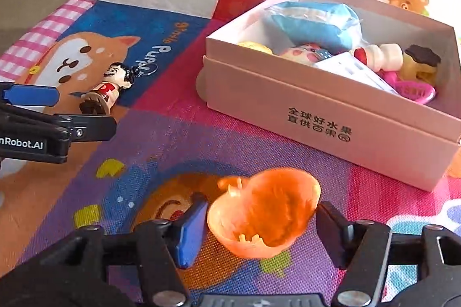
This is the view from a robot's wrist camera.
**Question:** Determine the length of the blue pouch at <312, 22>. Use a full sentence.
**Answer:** In the real world, the longest dimension of the blue pouch at <312, 22> is about 9.1 cm.

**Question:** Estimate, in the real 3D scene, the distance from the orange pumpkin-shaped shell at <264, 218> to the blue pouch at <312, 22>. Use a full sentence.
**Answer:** The orange pumpkin-shaped shell at <264, 218> and the blue pouch at <312, 22> sit about 19.4 cm from each other.

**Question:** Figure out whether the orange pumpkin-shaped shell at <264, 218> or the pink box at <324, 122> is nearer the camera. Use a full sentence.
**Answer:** When the pink box at <324, 122> and the orange pumpkin-shaped shell at <264, 218> are compared by distance to the camera, the closer is the orange pumpkin-shaped shell.

